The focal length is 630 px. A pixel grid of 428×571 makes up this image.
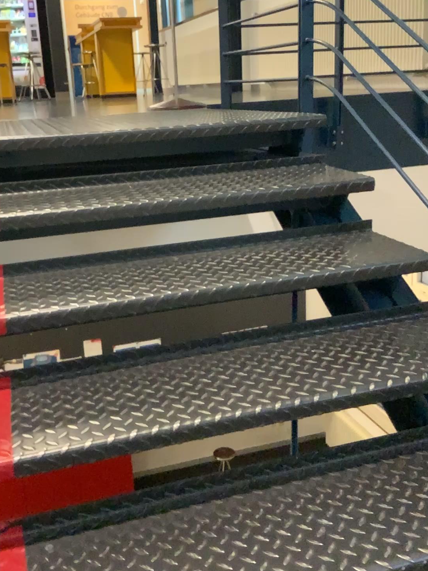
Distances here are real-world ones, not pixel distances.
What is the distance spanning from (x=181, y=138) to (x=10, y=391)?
1.02m

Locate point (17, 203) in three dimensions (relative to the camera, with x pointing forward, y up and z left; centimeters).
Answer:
(169, 22, 54)

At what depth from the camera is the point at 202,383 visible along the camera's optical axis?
55.6 inches

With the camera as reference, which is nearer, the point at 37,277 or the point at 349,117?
the point at 37,277

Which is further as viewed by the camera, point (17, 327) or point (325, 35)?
point (325, 35)

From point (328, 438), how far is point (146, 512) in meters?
0.46

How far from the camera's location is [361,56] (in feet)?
10.7

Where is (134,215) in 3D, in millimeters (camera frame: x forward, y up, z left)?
(1761, 198, 224)

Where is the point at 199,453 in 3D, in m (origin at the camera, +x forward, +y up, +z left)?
(1.33, -0.35, 0.03)

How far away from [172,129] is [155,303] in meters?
0.77

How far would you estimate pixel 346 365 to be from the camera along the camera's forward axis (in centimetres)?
147

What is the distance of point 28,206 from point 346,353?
90cm

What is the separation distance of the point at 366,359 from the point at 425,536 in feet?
1.37

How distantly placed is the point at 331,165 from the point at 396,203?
4.87 feet

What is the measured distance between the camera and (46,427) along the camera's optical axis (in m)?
1.26

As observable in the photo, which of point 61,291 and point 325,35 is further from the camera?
point 325,35

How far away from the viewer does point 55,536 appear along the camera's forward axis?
1209 mm

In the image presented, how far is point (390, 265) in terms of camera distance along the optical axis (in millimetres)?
1696

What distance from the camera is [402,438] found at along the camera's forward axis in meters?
1.48

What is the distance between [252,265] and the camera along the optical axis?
1.65 meters

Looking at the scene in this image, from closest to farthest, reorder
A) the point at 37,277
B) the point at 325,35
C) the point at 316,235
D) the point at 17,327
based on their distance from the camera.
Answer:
the point at 17,327
the point at 37,277
the point at 316,235
the point at 325,35

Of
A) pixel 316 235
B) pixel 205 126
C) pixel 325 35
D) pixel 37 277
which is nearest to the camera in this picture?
pixel 37 277

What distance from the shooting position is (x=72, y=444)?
1.21 m
